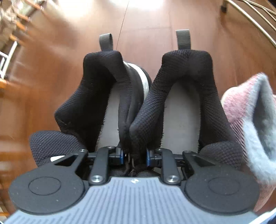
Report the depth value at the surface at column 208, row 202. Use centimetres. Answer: 3.6 centimetres
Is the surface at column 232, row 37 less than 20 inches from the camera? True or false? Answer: true
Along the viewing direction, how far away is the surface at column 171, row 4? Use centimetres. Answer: 37.0 centimetres
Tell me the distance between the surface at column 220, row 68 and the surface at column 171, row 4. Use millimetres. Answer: 335 millimetres
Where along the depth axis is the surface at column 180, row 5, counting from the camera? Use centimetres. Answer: 35.5 centimetres
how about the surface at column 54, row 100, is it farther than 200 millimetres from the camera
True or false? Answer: true
